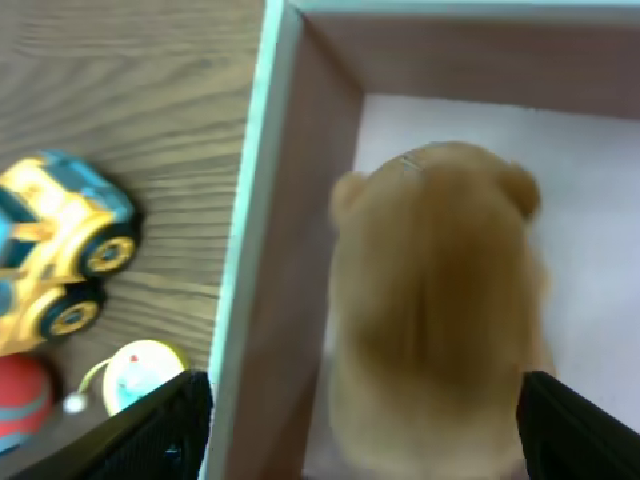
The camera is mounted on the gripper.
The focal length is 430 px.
How far am I from the box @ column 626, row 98, measured at the fingertips? Measure in centimeters. No need to be exact. Leave out the unit.
14

The brown plush right of the gripper?
yes

The brown plush: how far in front of the fingers, along the direction the hand points? Measure in centimeters. No need to be exact. Leave out the unit.
3

In this camera frame, is the brown plush above or below where the gripper is pointing, i.e. should it move up or down?
up

